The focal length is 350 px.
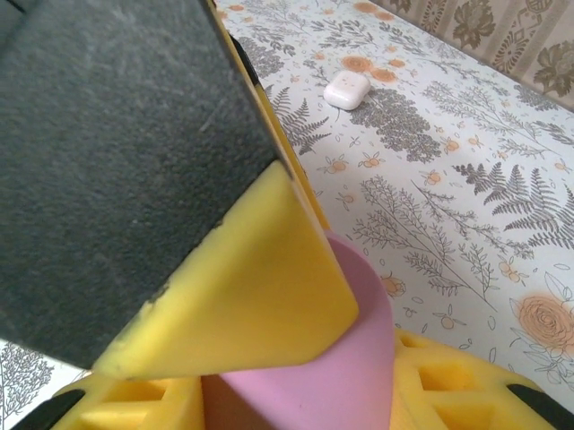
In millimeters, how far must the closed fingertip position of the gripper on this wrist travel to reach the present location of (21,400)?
225

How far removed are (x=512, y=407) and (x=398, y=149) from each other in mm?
340

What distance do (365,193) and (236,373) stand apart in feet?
0.921

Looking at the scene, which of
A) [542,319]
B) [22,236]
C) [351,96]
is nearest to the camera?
[22,236]

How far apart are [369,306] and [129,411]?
49 mm

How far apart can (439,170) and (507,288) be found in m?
0.130

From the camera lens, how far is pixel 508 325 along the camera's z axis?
25.8cm

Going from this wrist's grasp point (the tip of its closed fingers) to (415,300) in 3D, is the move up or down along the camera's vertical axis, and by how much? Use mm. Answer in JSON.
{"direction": "down", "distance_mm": 30}

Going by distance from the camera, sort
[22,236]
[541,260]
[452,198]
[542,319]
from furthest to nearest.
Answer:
1. [452,198]
2. [541,260]
3. [542,319]
4. [22,236]

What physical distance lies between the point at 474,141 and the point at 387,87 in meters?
0.127

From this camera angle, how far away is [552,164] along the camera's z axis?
365 mm

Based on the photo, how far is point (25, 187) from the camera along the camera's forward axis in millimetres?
44

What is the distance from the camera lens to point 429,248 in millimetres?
297

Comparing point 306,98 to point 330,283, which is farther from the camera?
point 306,98

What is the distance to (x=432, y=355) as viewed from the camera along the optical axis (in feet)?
0.242

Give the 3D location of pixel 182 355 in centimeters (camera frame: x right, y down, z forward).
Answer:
(-1.7, 2.2, 5.6)

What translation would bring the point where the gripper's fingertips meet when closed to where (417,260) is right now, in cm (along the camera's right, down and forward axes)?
(10.5, 0.2, 19.6)

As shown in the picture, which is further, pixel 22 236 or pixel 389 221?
pixel 389 221

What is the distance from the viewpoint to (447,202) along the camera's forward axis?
0.328m

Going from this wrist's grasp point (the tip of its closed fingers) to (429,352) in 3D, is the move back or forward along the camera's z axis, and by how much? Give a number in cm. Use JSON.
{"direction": "back", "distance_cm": 1.8}

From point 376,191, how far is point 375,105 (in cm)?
13.8

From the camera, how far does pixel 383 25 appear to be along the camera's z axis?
1.779 feet

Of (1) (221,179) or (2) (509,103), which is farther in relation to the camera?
(2) (509,103)

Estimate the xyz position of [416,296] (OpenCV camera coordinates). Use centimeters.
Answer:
(9.8, 6.3, 27.0)

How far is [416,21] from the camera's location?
0.587m

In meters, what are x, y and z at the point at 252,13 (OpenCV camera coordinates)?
(-0.059, -0.318, 0.550)

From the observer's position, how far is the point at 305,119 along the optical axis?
1.293ft
